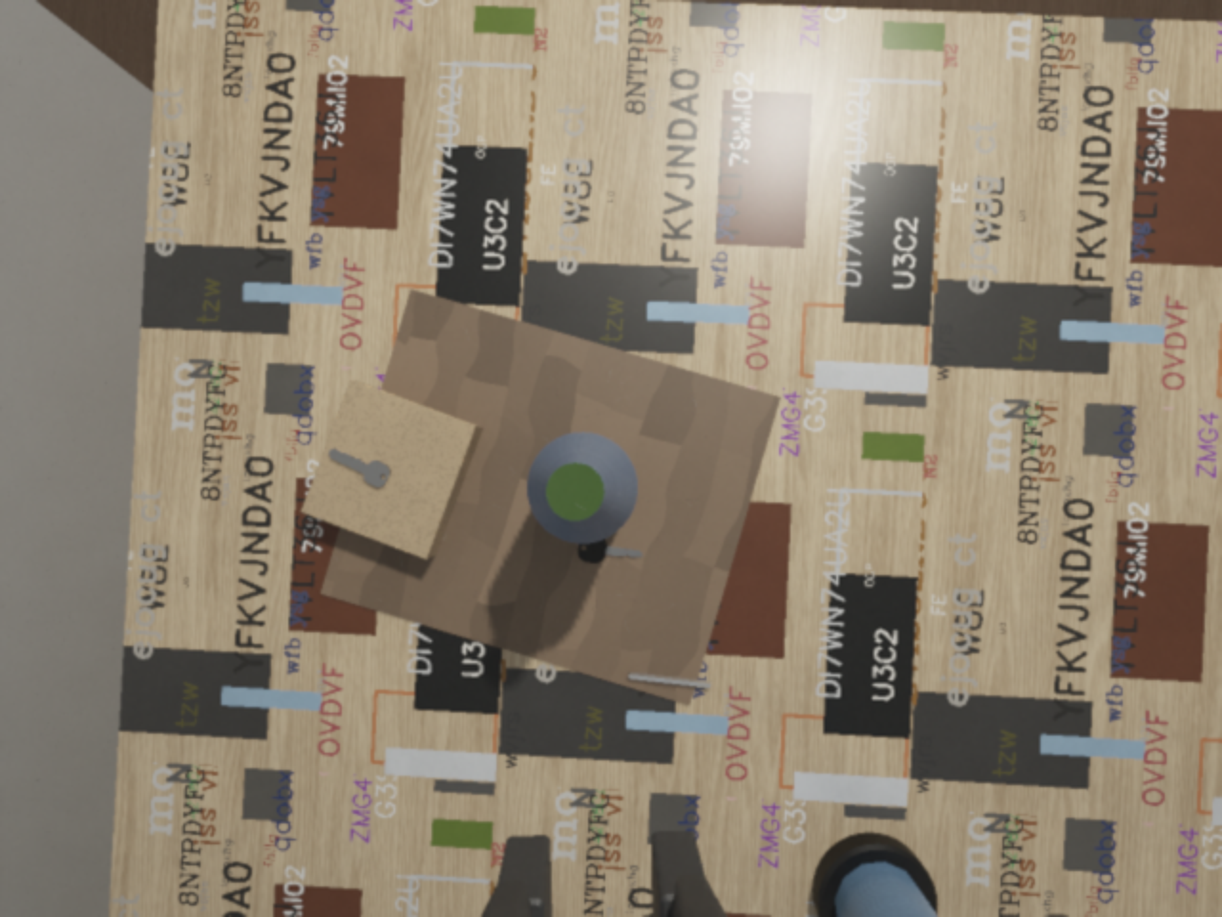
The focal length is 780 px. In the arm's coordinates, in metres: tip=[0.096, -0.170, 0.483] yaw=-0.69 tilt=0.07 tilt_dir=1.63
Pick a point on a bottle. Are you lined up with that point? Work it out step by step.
Bottle: at (581, 488)
Spot straight below the gripper: (623, 539)
Offset right in the image ≈ -0.019 m
Offset up in the image ≈ 0.048 m
Image right, in the arm's axes = (cos(yaw), sin(yaw)) = (cos(-0.69), sin(-0.69)) = (0.771, -0.637)
Image up, in the arm's axes = (-sin(yaw), cos(yaw)) = (0.637, 0.771)
Move = offset right · image right + offset up · image up = -0.019 · (0.771, -0.637) + 0.048 · (0.637, 0.771) = (0.016, 0.049) m
Target = tip + move = (0.096, -0.170) + (0.016, 0.049) = (0.112, -0.121) m
Length of the move = √(0.016² + 0.049²) = 0.052 m
Lined up (within 0.02 m)? 0.052 ≥ 0.02, so no
